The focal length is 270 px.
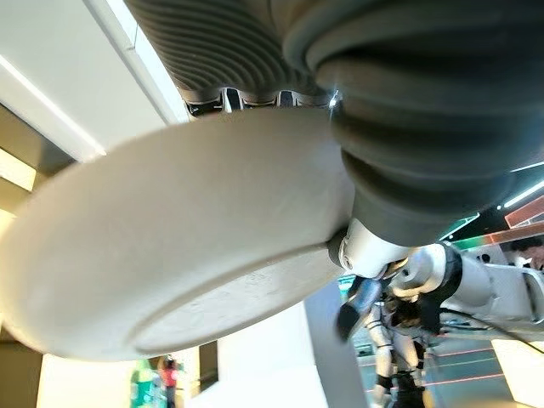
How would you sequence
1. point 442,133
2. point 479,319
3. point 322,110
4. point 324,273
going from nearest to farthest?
point 442,133 → point 322,110 → point 324,273 → point 479,319

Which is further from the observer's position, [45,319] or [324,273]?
[324,273]

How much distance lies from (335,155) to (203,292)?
0.072 m

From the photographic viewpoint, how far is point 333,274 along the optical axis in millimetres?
179

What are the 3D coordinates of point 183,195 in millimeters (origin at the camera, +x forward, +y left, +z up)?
(84, 30, 8)

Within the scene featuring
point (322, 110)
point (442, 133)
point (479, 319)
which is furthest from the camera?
point (479, 319)

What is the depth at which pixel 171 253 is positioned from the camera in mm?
90

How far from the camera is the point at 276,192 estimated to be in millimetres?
90

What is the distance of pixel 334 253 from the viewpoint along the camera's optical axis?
118 mm

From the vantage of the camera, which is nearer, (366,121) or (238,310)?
(366,121)

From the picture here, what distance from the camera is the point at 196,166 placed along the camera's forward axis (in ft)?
0.272

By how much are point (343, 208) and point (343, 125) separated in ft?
0.141

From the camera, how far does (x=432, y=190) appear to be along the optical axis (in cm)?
6.8

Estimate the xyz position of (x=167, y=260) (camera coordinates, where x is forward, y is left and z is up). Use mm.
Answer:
(89, 37, -14)

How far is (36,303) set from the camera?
0.297 feet

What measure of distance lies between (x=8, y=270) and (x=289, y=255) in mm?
97

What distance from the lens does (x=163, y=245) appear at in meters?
0.087

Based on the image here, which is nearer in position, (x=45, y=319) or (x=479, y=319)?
(x=45, y=319)

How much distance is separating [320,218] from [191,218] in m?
0.047

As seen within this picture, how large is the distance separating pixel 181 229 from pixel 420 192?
71 mm

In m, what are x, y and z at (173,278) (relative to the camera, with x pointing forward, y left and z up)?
(0.093, 0.036, -0.021)

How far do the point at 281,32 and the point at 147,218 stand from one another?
0.212 ft

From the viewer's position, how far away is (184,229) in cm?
8.6
